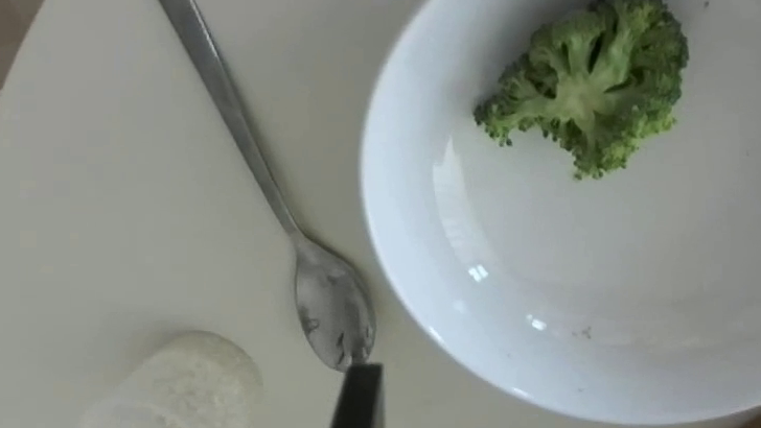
In the photo, the white bowl at x=740, y=211 appears, relative to the broccoli, more to the right.
Sliding the white bowl at x=740, y=211 over to the broccoli would move it in the image in this vertical direction: up.
